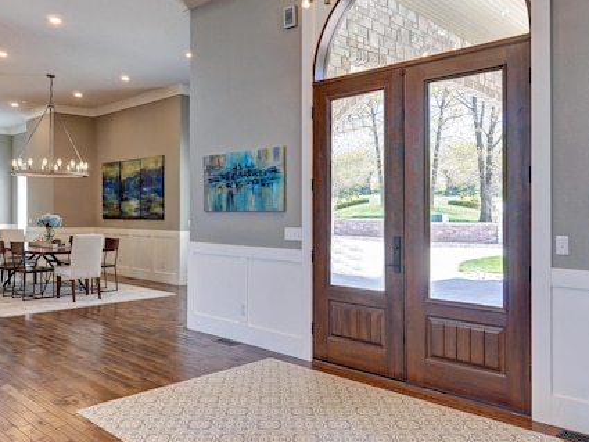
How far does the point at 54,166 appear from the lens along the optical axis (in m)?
10.0

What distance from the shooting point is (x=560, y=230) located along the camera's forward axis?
3229 millimetres

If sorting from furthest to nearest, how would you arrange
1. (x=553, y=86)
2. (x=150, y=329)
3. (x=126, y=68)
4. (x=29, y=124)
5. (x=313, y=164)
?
(x=29, y=124)
(x=126, y=68)
(x=150, y=329)
(x=313, y=164)
(x=553, y=86)

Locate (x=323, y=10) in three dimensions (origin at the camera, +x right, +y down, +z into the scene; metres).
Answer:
(0.25, -1.82, 4.48)

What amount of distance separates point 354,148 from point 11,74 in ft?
22.5

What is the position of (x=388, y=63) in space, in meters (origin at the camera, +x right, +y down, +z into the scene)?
(0.75, -1.27, 4.18)

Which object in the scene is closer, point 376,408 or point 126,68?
point 376,408

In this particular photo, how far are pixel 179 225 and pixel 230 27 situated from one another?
485cm

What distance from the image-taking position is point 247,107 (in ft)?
16.9

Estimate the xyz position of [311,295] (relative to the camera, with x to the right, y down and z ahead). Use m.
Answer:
(0.14, 0.66, 4.62)

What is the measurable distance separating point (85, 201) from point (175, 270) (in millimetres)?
3330

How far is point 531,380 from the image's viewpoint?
338cm

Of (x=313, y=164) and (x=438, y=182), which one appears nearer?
(x=438, y=182)

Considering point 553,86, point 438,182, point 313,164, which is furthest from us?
point 313,164

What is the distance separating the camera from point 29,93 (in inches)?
387

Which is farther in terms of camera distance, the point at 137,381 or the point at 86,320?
the point at 86,320

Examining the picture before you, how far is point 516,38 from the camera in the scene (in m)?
3.41

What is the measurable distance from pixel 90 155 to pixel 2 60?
3864 mm

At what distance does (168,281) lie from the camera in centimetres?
966

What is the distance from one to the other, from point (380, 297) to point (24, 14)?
16.8 ft

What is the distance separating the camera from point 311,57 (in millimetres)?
4551

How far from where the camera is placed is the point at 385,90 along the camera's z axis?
161 inches

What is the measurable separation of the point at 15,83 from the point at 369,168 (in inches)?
302
